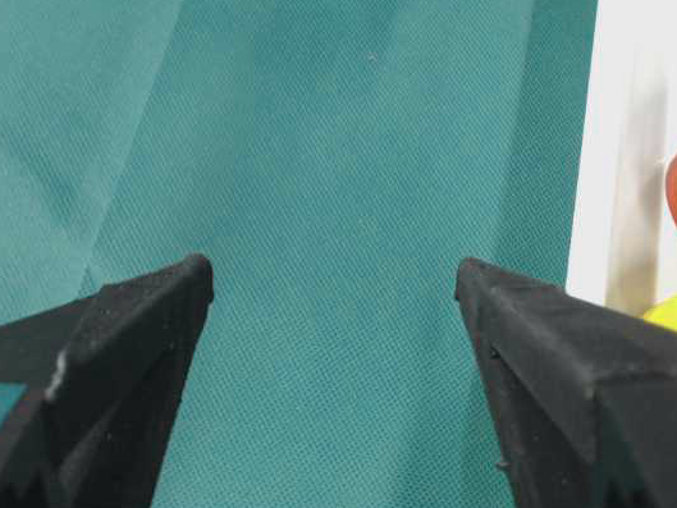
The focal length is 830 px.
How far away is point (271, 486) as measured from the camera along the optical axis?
0.235m

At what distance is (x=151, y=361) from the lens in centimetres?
12.0

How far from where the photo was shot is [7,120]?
264 mm

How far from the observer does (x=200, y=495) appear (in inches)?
9.14

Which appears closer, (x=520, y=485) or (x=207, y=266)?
(x=520, y=485)

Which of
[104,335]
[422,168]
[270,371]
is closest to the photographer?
[104,335]

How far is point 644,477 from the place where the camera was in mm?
79

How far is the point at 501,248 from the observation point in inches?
10.42

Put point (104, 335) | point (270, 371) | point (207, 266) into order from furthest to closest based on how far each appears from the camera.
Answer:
point (270, 371) → point (207, 266) → point (104, 335)

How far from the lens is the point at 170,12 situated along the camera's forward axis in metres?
0.283

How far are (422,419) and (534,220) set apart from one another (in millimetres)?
75

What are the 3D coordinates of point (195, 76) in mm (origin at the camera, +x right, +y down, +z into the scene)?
(-47, -59, 275)

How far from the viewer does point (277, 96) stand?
0.276m

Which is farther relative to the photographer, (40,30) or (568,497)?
(40,30)

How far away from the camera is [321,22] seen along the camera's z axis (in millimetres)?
287

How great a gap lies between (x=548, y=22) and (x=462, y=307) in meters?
0.176

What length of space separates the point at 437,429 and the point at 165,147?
0.399 ft

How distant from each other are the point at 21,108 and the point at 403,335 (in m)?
0.141

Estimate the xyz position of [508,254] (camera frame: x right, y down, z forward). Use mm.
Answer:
(54, 0, 264)

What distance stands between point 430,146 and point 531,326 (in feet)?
0.554

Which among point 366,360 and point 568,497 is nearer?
point 568,497

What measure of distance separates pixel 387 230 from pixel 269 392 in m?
0.063

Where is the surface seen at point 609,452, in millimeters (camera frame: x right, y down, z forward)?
(29, 21, 87)
